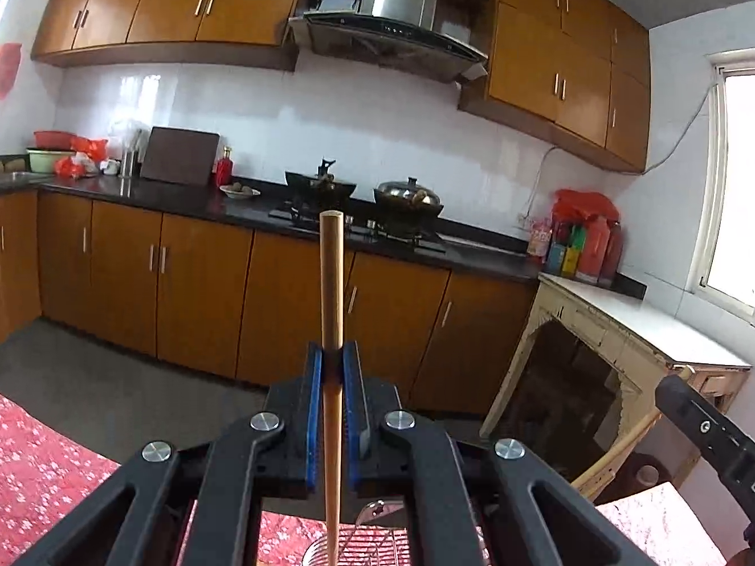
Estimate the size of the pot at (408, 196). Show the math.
True size ≈ 28.2 cm
Edge pixels: (376, 189), (440, 200)
Size in the image = √((440 - 376)² + (200 - 189)²) = 65 px
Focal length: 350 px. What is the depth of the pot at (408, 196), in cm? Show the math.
Depth = focal length · true size / size in the image = 350 · 28.2 / 65 = 151.8 cm
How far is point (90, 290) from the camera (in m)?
1.334
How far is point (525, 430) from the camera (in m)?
1.145
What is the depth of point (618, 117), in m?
1.292
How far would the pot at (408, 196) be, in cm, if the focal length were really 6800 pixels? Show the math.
Depth = focal length · true size / size in the image = 6800 · 28.2 / 65 = 2950.2 cm
